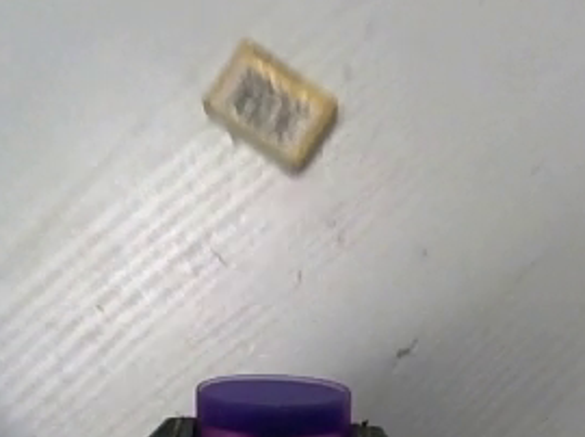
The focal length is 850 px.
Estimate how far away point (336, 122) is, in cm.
25.1
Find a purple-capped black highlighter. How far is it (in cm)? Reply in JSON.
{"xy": [271, 431], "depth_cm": 12.7}
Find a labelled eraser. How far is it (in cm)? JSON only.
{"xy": [267, 107], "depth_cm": 23.8}
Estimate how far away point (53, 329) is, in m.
0.252
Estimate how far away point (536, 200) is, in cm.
25.4
